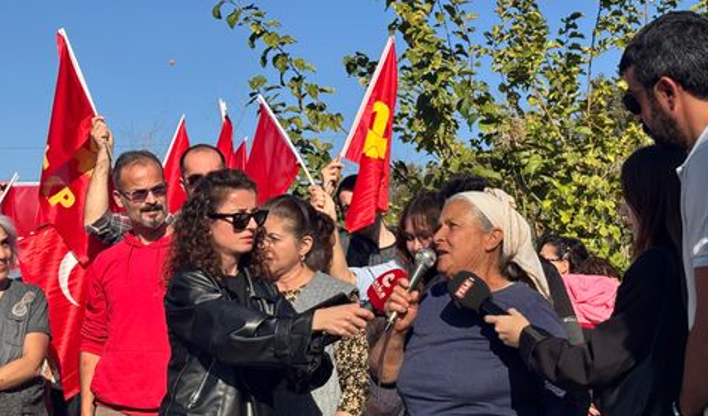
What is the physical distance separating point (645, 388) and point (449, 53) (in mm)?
5091

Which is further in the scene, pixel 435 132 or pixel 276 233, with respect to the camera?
pixel 435 132

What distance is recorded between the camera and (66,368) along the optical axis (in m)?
7.29

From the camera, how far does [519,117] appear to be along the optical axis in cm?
878

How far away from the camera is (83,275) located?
751 centimetres

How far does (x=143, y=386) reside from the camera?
5.76 m

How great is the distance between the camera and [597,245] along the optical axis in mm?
8407

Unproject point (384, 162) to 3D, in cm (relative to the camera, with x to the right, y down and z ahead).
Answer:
(20, -29, 759)

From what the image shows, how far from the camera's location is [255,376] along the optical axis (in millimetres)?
4670

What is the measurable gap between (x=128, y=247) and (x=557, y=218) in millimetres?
3398

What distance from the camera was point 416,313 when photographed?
4.61 metres

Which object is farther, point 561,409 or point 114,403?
point 114,403

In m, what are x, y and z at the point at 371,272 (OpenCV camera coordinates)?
(0.10, 0.38, 7.00)

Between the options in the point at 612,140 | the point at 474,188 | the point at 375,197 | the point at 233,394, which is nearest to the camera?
the point at 233,394

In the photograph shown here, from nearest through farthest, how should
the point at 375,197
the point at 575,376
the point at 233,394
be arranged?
1. the point at 575,376
2. the point at 233,394
3. the point at 375,197

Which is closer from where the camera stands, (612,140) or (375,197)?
(375,197)

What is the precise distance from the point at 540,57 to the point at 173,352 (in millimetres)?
4889

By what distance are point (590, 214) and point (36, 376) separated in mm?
3971

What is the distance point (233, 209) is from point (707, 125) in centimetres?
225

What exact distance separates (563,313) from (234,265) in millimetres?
1431

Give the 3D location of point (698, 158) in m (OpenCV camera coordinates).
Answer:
(0.86, -0.12, 2.99)

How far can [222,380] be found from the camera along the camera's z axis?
455 centimetres

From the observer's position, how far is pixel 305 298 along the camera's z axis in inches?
224
